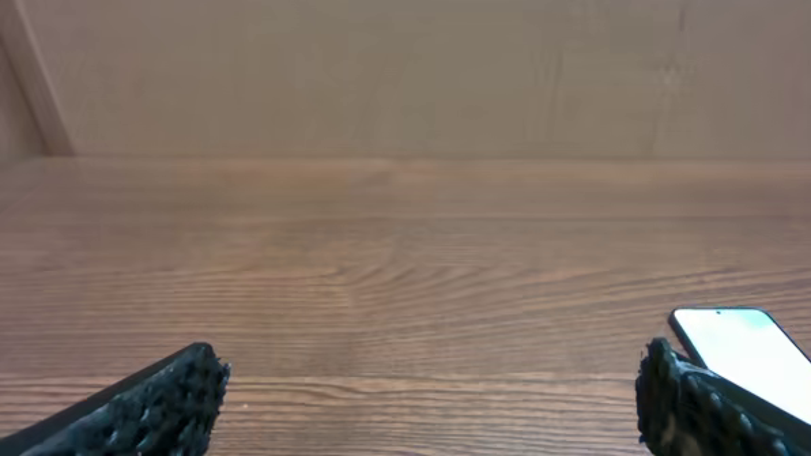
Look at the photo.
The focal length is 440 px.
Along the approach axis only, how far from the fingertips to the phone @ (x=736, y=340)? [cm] 17.7 centimetres
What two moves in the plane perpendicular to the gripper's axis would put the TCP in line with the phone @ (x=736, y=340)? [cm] 22.1 centimetres to the right and 15.5 centimetres down
